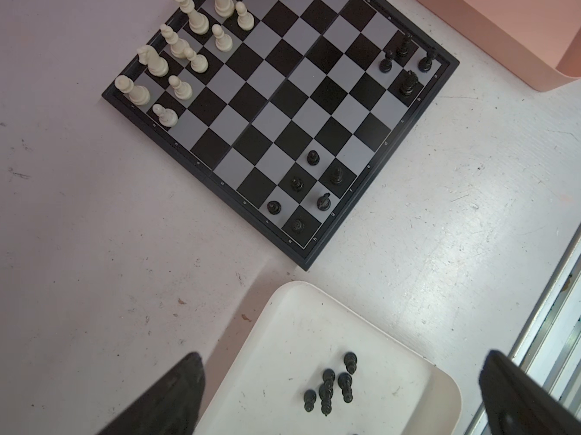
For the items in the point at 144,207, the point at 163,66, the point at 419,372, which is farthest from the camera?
the point at 144,207

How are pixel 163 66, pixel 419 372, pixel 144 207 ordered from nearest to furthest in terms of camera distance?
pixel 419 372, pixel 163 66, pixel 144 207

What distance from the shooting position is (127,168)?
1.059 ft

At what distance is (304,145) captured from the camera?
27.9 centimetres

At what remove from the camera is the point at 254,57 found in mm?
290

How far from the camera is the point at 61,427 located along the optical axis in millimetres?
315

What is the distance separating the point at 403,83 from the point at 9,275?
0.420m

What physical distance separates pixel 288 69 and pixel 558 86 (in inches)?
10.75

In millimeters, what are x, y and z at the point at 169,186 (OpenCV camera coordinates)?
(-118, -30, 316)

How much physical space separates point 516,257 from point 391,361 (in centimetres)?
16.4

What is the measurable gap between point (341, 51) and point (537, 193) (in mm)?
247

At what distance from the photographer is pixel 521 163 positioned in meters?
0.268

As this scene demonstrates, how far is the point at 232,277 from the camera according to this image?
302 mm

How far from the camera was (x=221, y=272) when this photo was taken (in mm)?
304

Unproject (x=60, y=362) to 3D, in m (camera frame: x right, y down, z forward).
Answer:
(-0.211, 0.127, 0.319)

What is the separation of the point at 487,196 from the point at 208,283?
296mm

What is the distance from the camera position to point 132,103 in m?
0.303

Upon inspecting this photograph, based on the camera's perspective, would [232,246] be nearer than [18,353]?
Yes

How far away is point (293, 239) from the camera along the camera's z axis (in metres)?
0.275

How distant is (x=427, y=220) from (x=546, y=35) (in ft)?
0.778

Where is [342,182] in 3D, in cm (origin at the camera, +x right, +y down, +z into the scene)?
(5.2, -3.2, 27.2)

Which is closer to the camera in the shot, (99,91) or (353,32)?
(353,32)

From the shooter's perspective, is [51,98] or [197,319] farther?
[51,98]
